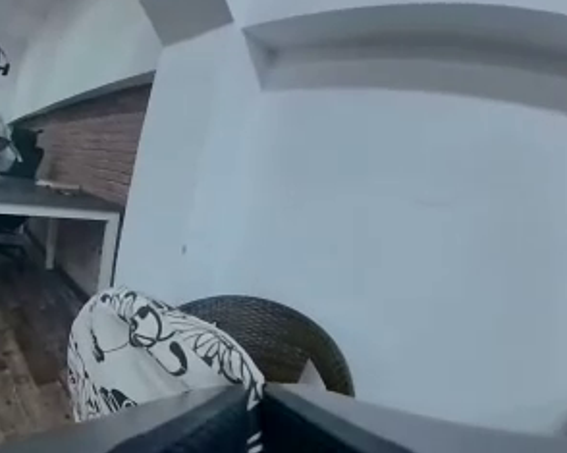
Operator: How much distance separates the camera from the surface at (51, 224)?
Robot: 202.4 cm.
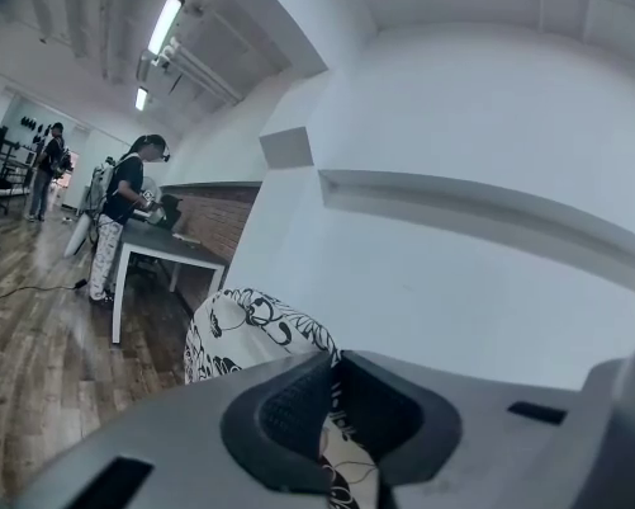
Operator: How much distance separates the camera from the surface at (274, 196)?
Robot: 107.9 cm.
